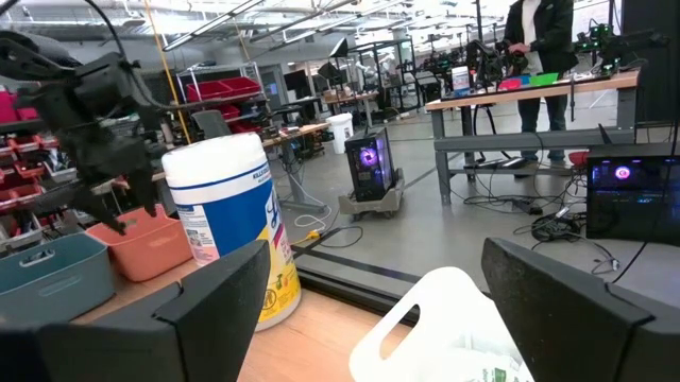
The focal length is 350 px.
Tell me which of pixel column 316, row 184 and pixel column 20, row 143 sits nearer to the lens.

Pixel column 20, row 143.

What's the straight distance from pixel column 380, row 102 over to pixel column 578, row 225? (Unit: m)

3.25 meters.

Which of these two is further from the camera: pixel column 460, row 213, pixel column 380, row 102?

Pixel column 380, row 102.

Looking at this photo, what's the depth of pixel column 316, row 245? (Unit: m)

2.37 meters.

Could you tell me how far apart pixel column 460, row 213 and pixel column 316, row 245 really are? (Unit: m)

1.03 meters.

